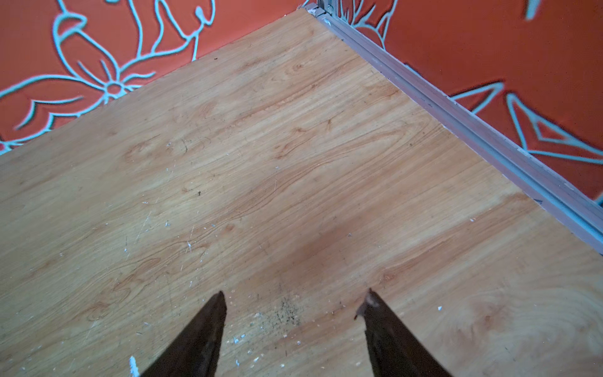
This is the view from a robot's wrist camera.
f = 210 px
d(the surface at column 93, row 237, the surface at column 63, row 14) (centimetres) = 32
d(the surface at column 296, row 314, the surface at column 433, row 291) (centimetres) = 11
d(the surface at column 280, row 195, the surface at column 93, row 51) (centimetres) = 41
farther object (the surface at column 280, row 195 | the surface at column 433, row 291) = surface at column 280, row 195
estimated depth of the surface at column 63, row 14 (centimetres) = 32
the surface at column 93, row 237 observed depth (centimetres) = 25
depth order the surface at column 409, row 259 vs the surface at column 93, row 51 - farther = surface at column 93, row 51
